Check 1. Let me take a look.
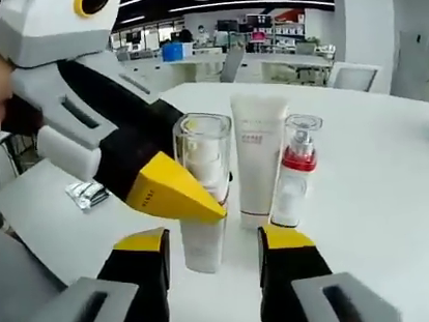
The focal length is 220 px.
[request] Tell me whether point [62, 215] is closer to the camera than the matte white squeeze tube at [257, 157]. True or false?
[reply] false
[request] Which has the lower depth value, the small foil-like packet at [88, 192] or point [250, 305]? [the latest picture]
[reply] point [250, 305]
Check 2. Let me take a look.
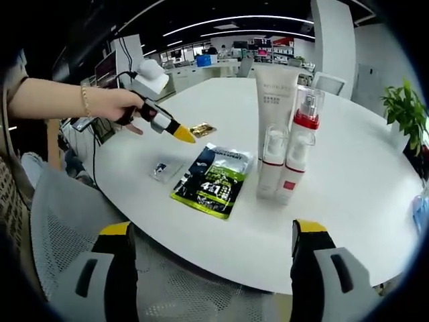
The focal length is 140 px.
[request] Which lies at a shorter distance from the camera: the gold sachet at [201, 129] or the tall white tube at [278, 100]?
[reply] the tall white tube
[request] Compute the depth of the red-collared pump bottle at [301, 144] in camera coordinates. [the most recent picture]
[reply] ~13.3 centimetres
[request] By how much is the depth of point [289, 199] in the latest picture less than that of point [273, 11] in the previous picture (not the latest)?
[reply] 435.4 centimetres
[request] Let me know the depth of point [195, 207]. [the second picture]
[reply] ~21.9 centimetres
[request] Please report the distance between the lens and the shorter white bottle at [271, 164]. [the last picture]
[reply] ~16.1 centimetres
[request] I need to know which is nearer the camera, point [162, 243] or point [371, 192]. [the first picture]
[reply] point [162, 243]
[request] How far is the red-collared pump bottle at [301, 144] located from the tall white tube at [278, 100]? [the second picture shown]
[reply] ~7.0 centimetres
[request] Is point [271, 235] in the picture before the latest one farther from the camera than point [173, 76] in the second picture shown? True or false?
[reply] false
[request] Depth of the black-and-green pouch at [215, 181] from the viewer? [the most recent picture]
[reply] ~25.3 centimetres
